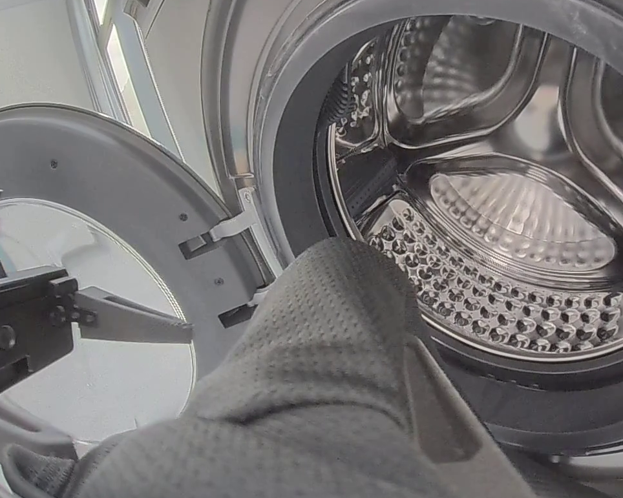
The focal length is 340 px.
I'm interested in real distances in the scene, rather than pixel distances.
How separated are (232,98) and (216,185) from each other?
0.11 m

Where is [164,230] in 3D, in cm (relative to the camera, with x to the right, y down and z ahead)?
(-13.1, -1.2, 29.6)

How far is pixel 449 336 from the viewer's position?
322 millimetres

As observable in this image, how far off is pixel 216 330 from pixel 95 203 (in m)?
0.16

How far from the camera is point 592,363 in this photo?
8.32 inches

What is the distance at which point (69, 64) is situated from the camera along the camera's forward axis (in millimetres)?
2850

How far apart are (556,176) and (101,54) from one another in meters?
4.12

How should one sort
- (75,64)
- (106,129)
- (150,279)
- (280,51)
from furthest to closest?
(75,64) → (150,279) → (106,129) → (280,51)

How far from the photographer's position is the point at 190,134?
0.32m

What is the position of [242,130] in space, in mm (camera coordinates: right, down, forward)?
(-58, -93, 259)

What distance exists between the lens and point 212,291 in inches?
12.63

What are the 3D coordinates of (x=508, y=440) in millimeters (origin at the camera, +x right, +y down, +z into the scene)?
(141, 157, 226)

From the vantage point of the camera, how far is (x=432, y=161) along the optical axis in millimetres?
484

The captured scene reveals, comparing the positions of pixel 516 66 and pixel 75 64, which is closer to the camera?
pixel 516 66

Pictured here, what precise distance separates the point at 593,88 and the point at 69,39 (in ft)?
14.34

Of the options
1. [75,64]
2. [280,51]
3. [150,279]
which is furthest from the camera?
[75,64]

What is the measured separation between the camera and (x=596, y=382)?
0.655ft

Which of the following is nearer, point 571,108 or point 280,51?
point 280,51

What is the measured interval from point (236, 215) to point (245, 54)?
167mm

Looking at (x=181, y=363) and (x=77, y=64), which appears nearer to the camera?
(x=181, y=363)

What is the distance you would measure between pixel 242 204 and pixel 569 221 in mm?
410

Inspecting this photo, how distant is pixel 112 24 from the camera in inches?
96.18

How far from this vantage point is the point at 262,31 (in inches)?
7.07
